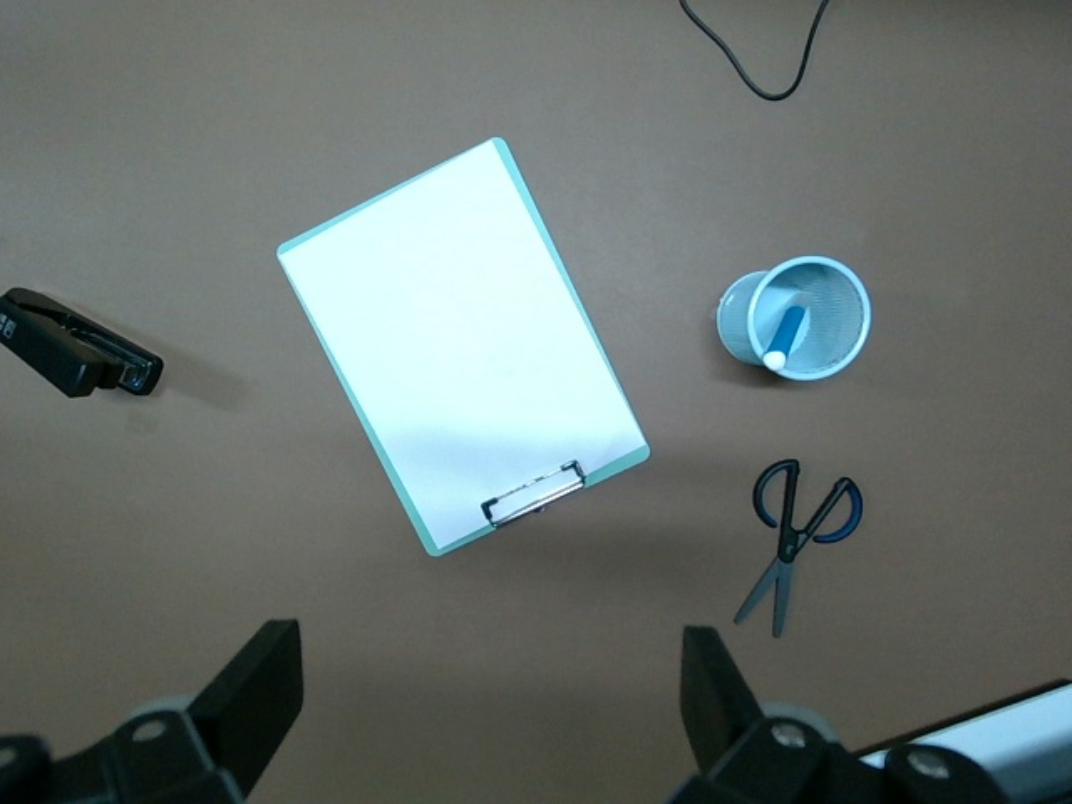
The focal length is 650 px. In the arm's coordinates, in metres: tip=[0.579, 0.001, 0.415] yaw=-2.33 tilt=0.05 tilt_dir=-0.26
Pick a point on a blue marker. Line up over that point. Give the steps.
Blue marker: at (784, 330)
Going straight down, the gripper lands at: (535, 439)
Error right in the image ≈ 0.193 m
Error up in the image ≈ 0.090 m
Image right, in the arm's axes = (cos(yaw), sin(yaw)) = (cos(-2.33), sin(-2.33)) = (-0.688, -0.725)
Image up, in the arm's axes = (-sin(yaw), cos(yaw)) = (0.725, -0.688)
Move = error right × image right + error up × image up = 0.193 × (-0.688, -0.725) + 0.090 × (0.725, -0.688) = (-0.068, -0.202) m
Target = tip + move = (0.579, 0.001) + (-0.068, -0.202) = (0.511, -0.201) m
Distance to move = √((-0.068)² + (-0.202)²) = 0.213 m
Lined up to begin with (within 0.02 m)? 0.213 ≥ 0.02, so no
